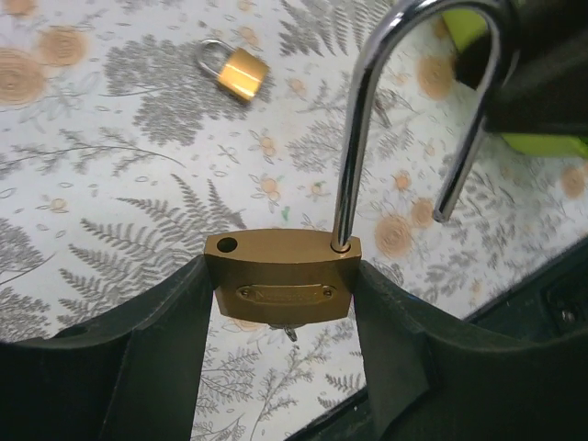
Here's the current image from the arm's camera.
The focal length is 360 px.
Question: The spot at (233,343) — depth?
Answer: ~285 millimeters

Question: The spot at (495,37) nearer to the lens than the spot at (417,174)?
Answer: Yes

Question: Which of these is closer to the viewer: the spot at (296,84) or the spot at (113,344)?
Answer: The spot at (113,344)

